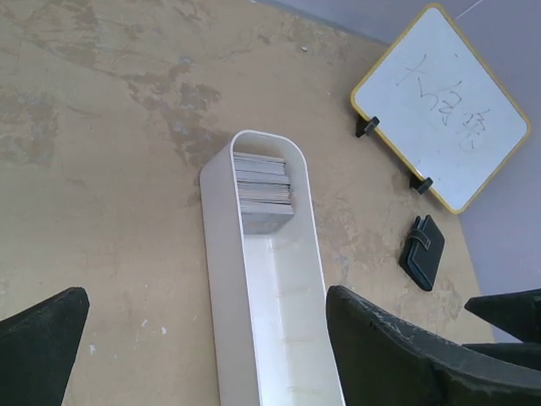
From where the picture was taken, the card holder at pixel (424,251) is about 62.0 centimeters away.
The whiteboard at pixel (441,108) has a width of 21.2 centimeters.
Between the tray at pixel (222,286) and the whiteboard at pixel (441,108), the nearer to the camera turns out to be the tray.
